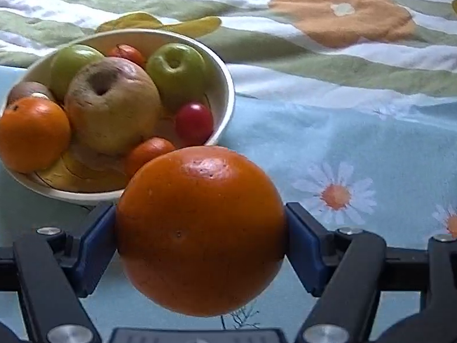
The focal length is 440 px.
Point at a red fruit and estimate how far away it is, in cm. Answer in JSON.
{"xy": [195, 118], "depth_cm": 32.5}
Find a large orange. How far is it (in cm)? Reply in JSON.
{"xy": [201, 228], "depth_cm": 11.3}
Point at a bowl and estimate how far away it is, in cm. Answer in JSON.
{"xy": [220, 94], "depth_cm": 34.3}
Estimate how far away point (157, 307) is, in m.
0.250
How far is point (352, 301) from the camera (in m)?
0.067
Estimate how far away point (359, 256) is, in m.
0.084
